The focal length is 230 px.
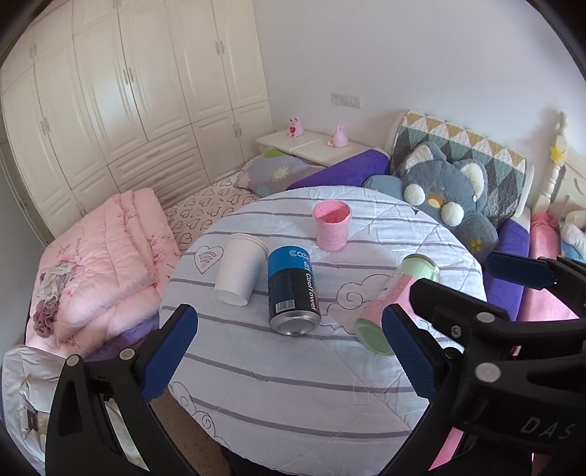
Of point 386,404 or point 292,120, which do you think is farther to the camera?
point 292,120

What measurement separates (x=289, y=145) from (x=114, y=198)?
1266mm

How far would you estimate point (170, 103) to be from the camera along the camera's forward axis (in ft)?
4.59

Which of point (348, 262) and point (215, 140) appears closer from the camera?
point (348, 262)

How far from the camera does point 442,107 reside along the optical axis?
789mm

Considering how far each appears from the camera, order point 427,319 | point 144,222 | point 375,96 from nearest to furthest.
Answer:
point 427,319 → point 144,222 → point 375,96

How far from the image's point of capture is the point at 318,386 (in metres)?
0.23

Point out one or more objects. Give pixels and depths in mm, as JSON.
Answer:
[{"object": "round cloth-covered table", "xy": [293, 395], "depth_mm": 220}, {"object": "white paper cup", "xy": [240, 269], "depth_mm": 313}, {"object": "pink cup", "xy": [332, 225], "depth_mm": 347}, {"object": "white nightstand", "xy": [311, 147], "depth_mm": 1426}, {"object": "folded pink quilt", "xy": [106, 264], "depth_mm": 693}, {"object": "grey plush toy", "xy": [447, 198], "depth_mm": 701}]

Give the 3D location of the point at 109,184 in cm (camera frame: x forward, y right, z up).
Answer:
(138.7, -146.8, 46.9)

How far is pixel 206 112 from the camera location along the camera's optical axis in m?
1.63

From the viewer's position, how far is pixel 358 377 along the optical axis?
0.742 feet

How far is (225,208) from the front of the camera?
52.81 inches

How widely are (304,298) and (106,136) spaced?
1932 millimetres

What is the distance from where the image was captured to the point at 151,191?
4.269 feet

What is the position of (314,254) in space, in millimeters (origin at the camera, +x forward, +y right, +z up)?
(389, 46, -22)

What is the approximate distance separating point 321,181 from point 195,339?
28.90 inches

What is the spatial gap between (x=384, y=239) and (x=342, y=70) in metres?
1.35

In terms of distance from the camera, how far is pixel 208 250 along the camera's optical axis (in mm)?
423
